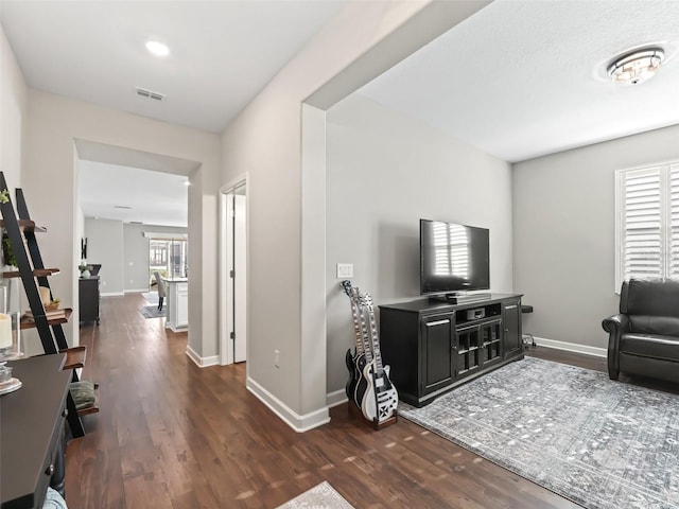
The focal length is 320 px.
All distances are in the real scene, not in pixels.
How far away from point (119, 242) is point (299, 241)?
38.3 ft

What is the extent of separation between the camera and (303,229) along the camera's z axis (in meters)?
2.41

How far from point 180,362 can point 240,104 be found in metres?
3.11

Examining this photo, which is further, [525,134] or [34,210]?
[525,134]

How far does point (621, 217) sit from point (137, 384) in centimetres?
601

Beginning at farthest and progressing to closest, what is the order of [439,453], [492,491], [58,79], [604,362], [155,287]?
1. [155,287]
2. [604,362]
3. [58,79]
4. [439,453]
5. [492,491]

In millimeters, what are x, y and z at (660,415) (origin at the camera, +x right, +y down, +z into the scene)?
(2562, 1283, 2559)

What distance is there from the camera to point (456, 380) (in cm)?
308

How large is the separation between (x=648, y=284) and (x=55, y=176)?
6176mm

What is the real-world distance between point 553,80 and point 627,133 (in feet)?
6.75

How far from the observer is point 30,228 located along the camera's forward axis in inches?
88.0

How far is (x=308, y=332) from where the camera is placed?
95.3 inches

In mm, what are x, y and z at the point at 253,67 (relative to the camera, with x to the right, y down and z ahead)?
(-702, -1521, 2604)

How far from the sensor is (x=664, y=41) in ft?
7.52

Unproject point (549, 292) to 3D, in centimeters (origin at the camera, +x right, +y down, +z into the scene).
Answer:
(308, 55, 472)

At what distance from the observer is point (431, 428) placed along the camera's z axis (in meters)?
2.37

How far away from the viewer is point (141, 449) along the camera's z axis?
2150 mm

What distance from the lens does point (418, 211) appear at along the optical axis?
3.58 meters

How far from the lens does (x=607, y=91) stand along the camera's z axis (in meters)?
3.01

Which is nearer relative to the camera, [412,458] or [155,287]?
[412,458]

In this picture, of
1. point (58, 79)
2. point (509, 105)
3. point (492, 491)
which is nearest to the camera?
point (492, 491)

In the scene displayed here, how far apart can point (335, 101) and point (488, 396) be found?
9.39 ft

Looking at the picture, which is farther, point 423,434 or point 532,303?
point 532,303
